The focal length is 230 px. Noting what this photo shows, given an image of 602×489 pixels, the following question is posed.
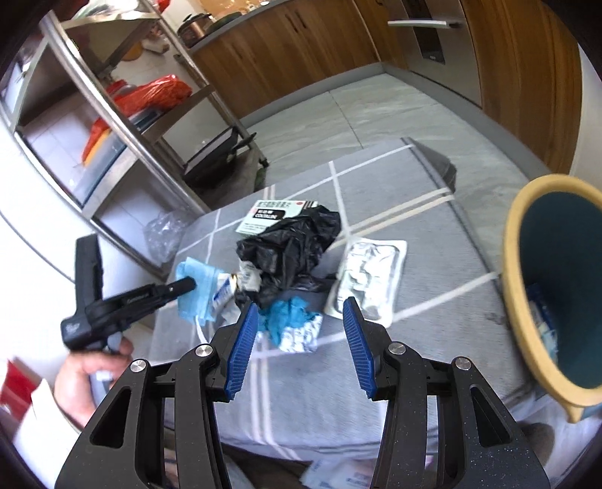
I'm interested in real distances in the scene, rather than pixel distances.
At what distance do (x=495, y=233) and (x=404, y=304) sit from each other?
394mm

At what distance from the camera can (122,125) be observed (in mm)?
291

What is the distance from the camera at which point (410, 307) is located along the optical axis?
19.4 centimetres

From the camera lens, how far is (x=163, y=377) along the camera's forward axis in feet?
0.213

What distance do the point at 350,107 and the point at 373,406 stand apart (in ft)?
4.091

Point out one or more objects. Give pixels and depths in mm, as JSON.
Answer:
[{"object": "teal glove", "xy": [288, 314], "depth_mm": 203}]

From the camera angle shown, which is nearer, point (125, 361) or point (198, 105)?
point (125, 361)

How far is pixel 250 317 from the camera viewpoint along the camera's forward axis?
0.103 m

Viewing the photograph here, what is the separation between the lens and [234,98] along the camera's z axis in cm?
133.9

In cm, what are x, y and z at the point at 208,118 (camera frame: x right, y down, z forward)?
(-61.0, -85.4, 125.4)

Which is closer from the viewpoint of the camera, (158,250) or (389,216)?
(389,216)

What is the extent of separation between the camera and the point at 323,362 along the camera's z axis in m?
0.201

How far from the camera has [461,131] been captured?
0.590m

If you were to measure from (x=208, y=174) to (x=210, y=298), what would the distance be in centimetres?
71.9

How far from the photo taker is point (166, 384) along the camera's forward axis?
6.1 cm

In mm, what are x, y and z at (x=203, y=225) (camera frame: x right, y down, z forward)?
(-207, -48, 455)

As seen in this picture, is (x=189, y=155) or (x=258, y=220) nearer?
(x=258, y=220)

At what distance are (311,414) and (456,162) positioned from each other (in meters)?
0.701
